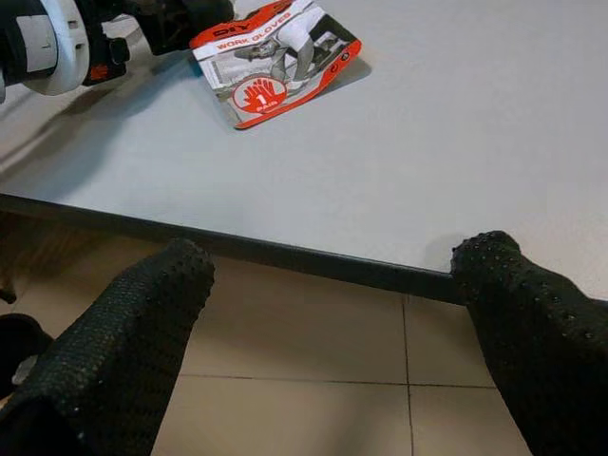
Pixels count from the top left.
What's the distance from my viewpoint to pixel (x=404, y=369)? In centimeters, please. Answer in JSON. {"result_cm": 79.9}
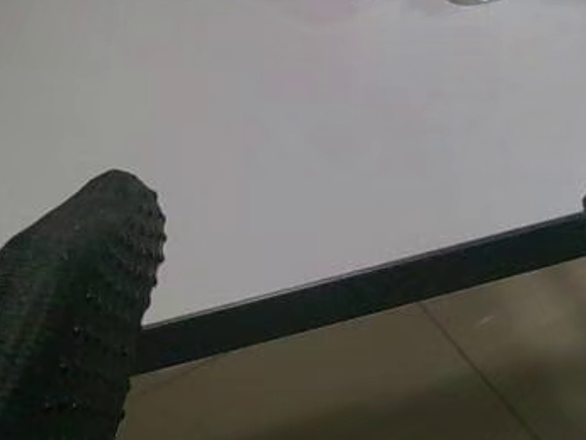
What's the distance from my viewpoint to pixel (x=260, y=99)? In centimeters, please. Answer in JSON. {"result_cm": 27.1}
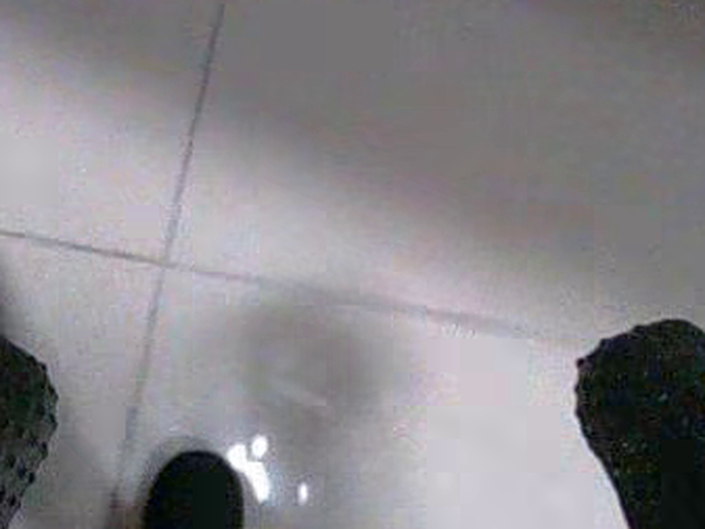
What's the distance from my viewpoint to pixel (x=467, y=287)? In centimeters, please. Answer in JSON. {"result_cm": 61.5}
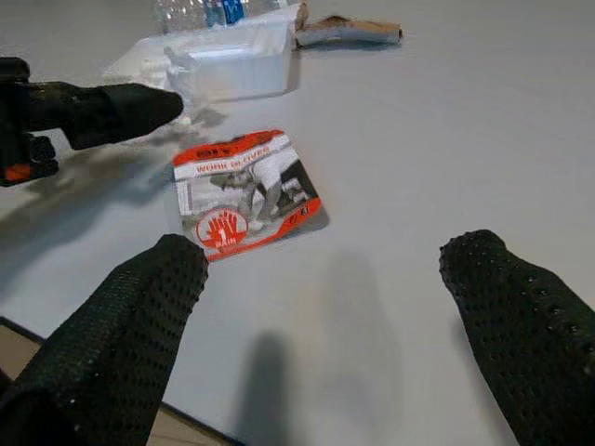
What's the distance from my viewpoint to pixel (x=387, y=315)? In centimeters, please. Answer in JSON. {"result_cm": 14.7}
